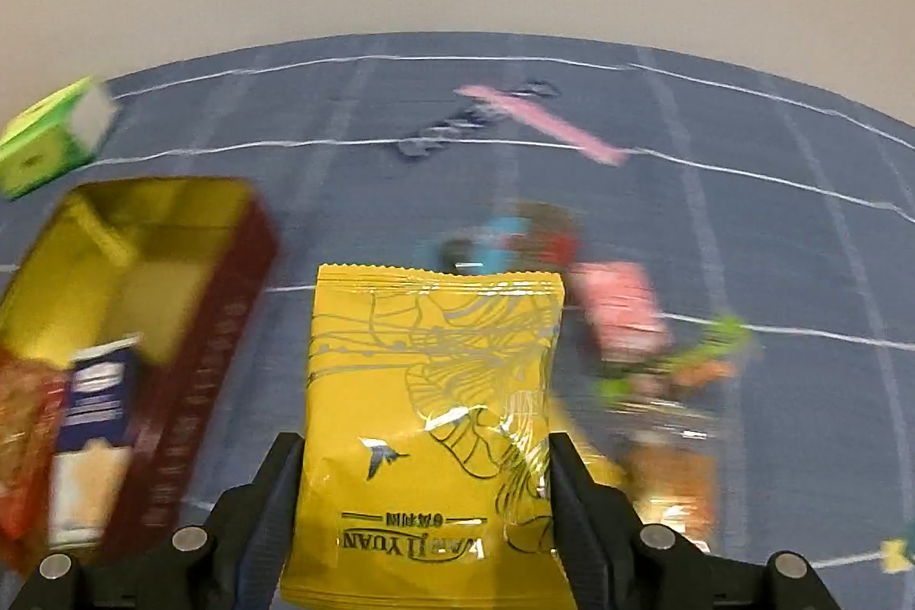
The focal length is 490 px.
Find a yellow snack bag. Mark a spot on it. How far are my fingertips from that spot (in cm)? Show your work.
Where the fingertips would meet: pixel (426, 452), depth ~ 12.9 cm
Yellow snack bag: pixel (429, 414), depth ~ 11.1 cm
Forward = object depth - fingertip depth = 11.1 - 12.9 = -1.8 cm
Right of the fingertips ~ 0.1 cm
Down from the fingertips ~ -1.4 cm
Straight-line distance = sqrt(forward**2 + right**2 + down**2) = sqrt((-1.8)**2 + 0.1**2 + (-1.4)**2) = 2.3 cm
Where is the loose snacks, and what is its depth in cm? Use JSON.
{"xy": [654, 367], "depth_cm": 19.8}
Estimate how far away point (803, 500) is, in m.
0.17
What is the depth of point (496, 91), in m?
0.34
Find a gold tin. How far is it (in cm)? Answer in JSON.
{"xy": [165, 225], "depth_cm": 30.3}
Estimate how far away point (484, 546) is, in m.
0.10
